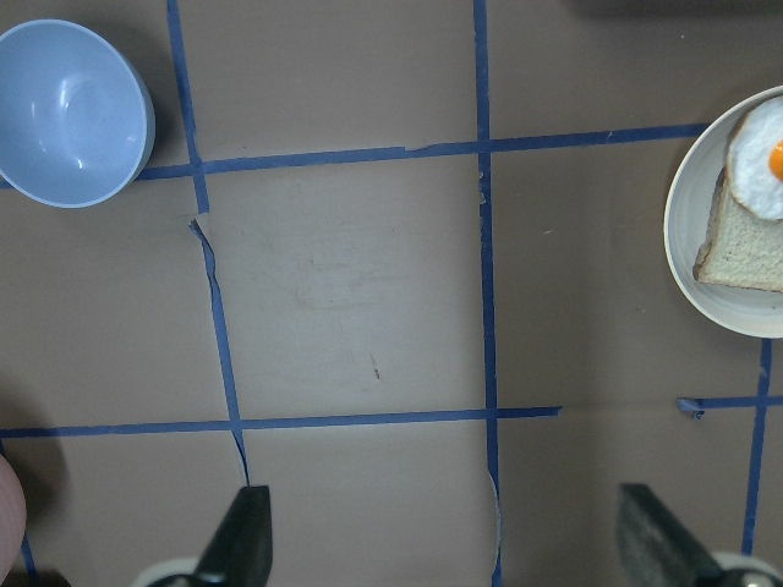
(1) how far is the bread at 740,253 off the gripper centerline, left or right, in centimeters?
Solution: 26.2 centimeters to the right
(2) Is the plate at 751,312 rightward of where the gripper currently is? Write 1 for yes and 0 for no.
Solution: 1
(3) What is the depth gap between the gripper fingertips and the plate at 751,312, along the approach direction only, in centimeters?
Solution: 31.5 centimeters
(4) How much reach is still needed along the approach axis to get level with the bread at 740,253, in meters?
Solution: 0.303 meters
